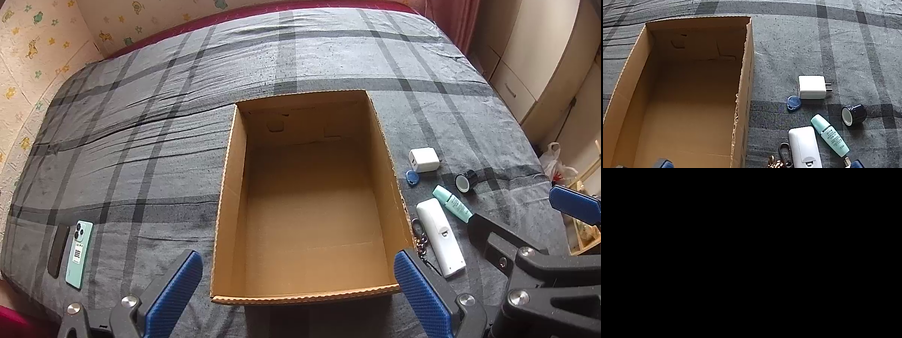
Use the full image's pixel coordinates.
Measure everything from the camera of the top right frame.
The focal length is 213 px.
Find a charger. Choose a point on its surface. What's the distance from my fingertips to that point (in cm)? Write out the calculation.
Where the fingertips would meet: at (765, 158), depth ≈ 12.9 cm
Charger: at (812, 87), depth ≈ 39.1 cm
Ahead = object depth - fingertip depth = 39.1 - 12.9 = 26.2 cm
Right of the fingertips ≈ 9.0 cm
Down from the fingertips ≈ -5.9 cm
Straight-line distance = √(ahead² + right² + down²) = √(26.2² + 9.0² + (-5.9)²) = 28.3 cm
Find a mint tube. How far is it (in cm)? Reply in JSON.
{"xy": [830, 135], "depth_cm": 34.9}
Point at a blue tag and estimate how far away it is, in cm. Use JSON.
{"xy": [793, 103], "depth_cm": 39.6}
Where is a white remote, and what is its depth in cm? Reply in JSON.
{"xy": [807, 164], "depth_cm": 33.2}
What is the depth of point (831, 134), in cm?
34.9
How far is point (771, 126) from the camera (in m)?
0.378
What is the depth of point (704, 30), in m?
0.375
